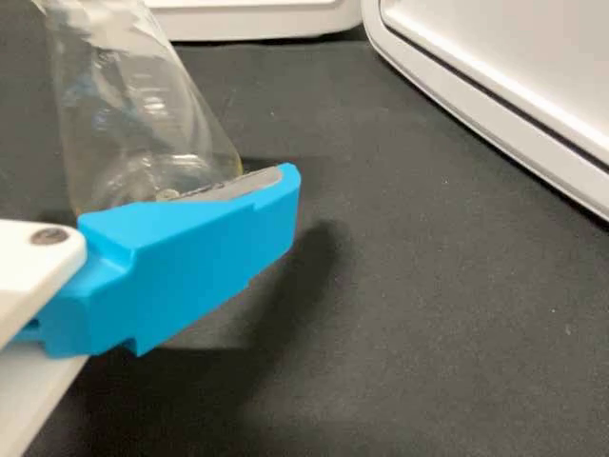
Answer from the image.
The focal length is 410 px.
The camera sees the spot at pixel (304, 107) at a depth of 10.9 inches.
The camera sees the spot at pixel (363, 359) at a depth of 6.2 inches.
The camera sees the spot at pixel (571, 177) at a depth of 7.4 inches.
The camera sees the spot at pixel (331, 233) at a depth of 7.8 inches.
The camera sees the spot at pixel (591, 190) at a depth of 7.1 inches.
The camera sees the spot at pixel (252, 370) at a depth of 6.1 inches.
